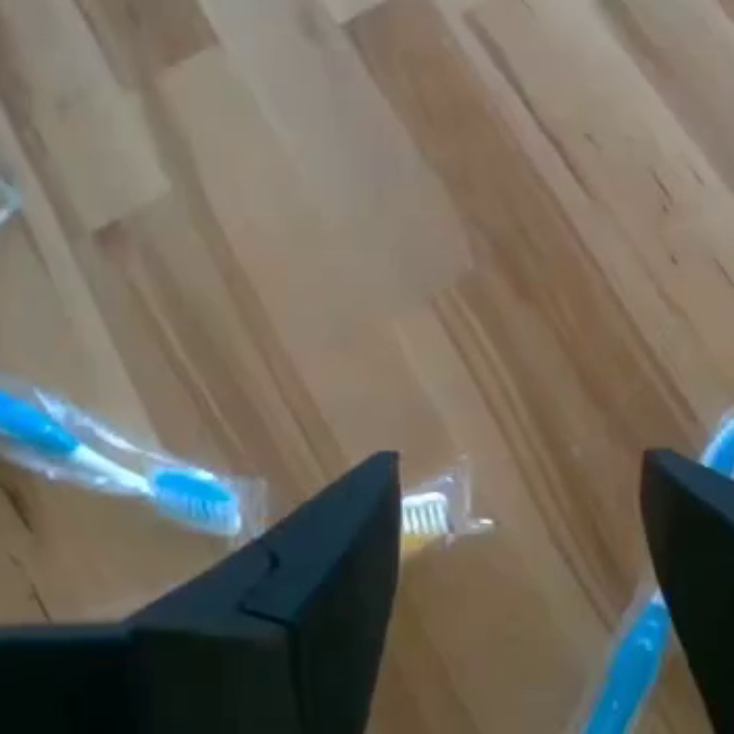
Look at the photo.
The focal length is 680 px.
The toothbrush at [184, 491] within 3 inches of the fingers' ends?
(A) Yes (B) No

(B) No

